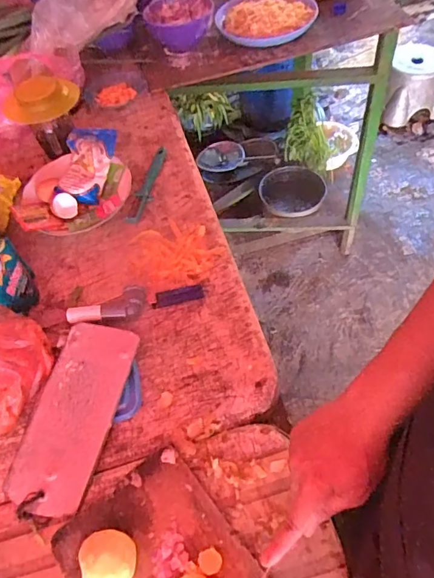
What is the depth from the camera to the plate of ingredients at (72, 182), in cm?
76.4
